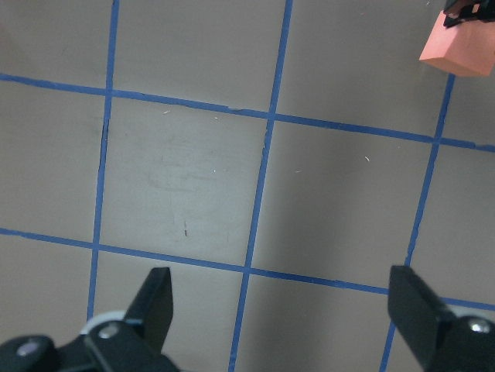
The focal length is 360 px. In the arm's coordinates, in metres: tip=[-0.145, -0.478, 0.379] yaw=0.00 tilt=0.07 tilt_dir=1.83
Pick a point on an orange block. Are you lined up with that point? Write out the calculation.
Orange block: pixel (461, 49)
Where the gripper would land: (272, 174)
Gap right in the picture: about 0.219 m
Gap up in the picture: about 0.153 m
Picture right, in the arm's axes = (cos(yaw), sin(yaw)) = (cos(0.00), sin(0.00)) = (1.000, 0.000)
Picture up, in the arm's axes = (-sin(yaw), cos(yaw)) = (0.000, 1.000)
Move = gap right * picture right + gap up * picture up = 0.219 * (1.000, 0.000) + 0.153 * (0.000, 1.000) = (0.219, 0.153) m
Target = tip + move = (-0.145, -0.478) + (0.219, 0.153) = (0.074, -0.325) m
Distance to move = sqrt(0.219^2 + 0.153^2) = 0.267 m
Lined up (within 0.02 m)? 0.267 >= 0.02, so no
